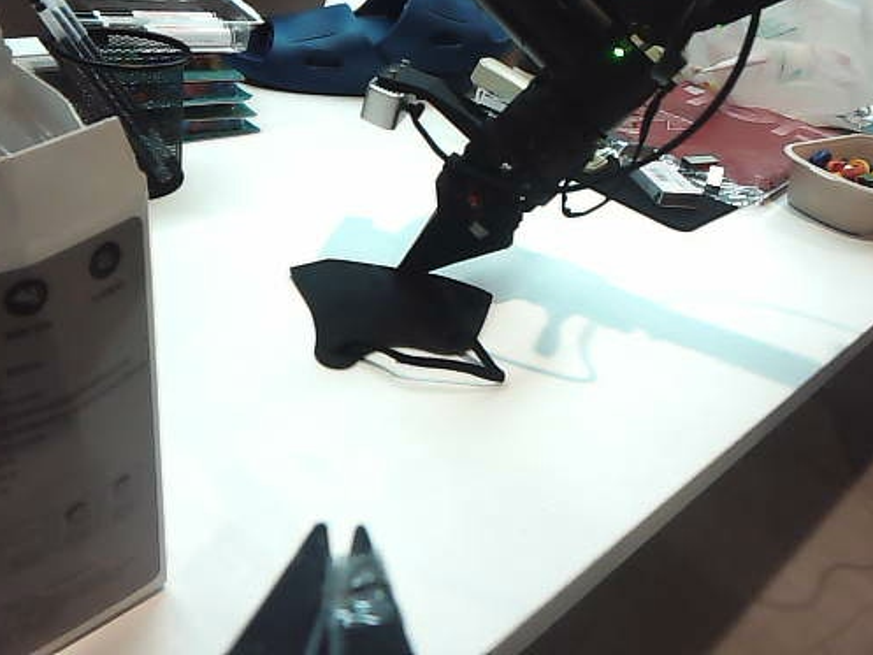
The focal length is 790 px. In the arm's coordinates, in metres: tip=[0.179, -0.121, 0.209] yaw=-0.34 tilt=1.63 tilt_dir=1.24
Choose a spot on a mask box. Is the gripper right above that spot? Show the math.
Mask box: pixel (4, 489)
Spot straight below the gripper: below the image
Offset right in the image ≈ -0.099 m
Offset up in the image ≈ 0.104 m
Image right, in the arm's axes = (cos(yaw), sin(yaw)) = (cos(-0.34), sin(-0.34)) = (0.943, -0.333)
Image up, in the arm's axes = (-sin(yaw), cos(yaw)) = (0.333, 0.943)
Move = offset right × image right + offset up × image up = -0.099 × (0.943, -0.333) + 0.104 × (0.333, 0.943) = (-0.059, 0.131) m
Goal = tip + move = (0.179, -0.121) + (-0.059, 0.131) = (0.120, 0.010) m
Distance to move = √((-0.059)² + 0.131²) = 0.144 m
Lined up (within 0.02 m)? 0.144 ≥ 0.02, so no
